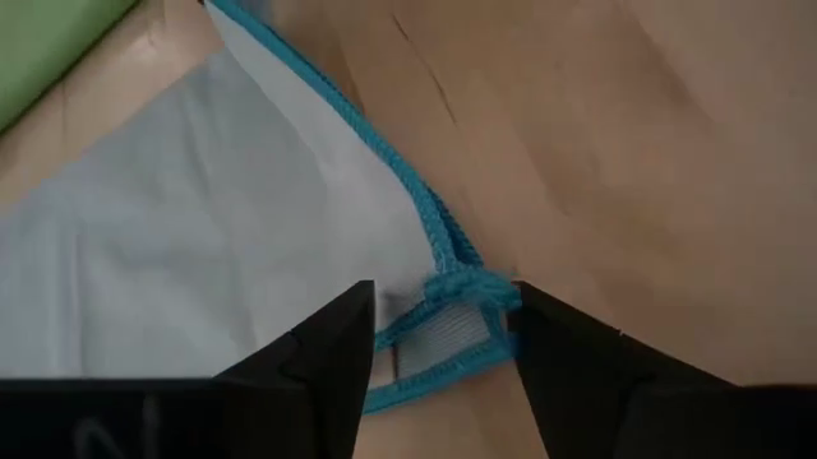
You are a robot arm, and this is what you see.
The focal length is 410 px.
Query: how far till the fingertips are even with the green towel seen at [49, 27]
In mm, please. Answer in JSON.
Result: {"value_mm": 196}
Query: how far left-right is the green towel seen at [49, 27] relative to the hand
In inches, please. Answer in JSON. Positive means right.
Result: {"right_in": -9.6}
